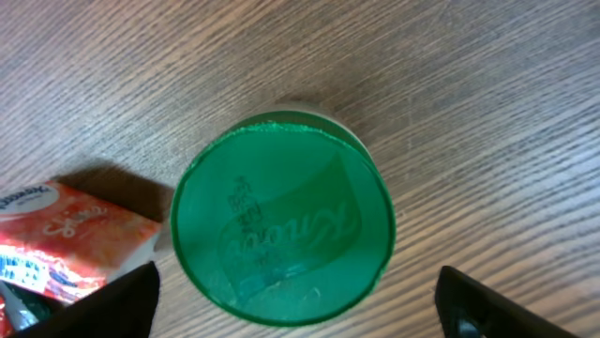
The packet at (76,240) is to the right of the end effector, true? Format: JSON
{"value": false}
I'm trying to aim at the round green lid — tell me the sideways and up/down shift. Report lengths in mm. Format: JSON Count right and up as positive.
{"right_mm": -4, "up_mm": 19}
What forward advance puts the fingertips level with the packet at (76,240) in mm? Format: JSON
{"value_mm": 41}
